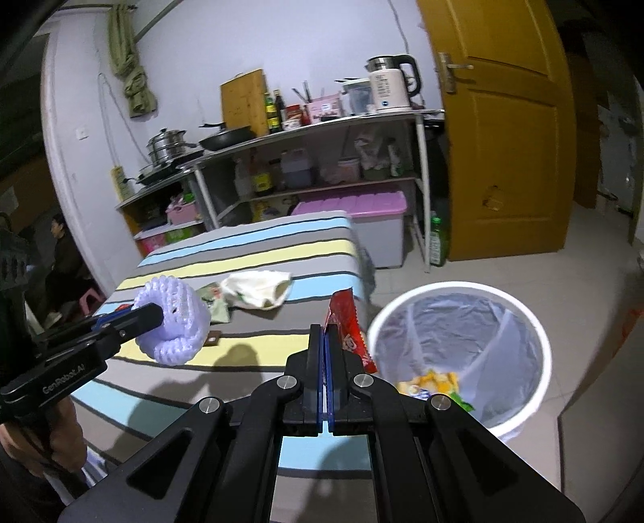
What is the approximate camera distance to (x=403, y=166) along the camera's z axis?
3.763 feet

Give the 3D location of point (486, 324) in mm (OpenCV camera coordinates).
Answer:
(260, 84, 317)

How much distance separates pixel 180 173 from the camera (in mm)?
1004

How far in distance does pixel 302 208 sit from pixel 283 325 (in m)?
0.99

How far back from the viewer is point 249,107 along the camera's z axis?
1132 millimetres

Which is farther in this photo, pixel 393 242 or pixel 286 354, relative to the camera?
pixel 393 242

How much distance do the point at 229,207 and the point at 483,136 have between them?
1319mm

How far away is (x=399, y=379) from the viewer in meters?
0.37

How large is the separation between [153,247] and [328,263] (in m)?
1.51

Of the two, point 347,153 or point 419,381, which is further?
point 347,153

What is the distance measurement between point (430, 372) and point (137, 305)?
1.527ft

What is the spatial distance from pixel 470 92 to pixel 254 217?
4.521ft

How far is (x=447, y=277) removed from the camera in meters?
1.05

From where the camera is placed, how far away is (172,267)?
497mm

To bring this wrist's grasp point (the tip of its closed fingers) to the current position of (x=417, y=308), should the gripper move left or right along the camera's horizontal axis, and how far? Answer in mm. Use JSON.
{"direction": "right", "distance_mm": 145}

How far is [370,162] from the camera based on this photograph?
44.37 inches

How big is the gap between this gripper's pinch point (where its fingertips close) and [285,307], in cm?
18.6

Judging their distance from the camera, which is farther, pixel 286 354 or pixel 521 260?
pixel 521 260

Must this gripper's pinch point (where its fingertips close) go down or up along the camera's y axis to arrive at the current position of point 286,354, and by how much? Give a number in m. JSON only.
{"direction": "down", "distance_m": 0.051}

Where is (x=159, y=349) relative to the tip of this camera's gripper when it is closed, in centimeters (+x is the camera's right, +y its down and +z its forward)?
(-12.0, 2.2, 1.9)

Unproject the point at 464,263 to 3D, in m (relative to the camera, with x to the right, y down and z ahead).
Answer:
(0.722, -0.032, 1.090)

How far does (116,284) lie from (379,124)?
1770 mm

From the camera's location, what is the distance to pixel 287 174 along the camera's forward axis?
1.25m

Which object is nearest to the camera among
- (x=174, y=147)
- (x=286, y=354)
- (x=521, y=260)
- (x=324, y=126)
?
(x=286, y=354)

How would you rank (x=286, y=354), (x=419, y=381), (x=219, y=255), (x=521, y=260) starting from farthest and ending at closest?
(x=521, y=260) → (x=219, y=255) → (x=419, y=381) → (x=286, y=354)

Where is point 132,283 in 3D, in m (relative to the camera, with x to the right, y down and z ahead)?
(-0.467, 0.034, 0.485)

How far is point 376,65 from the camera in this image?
66.7 cm
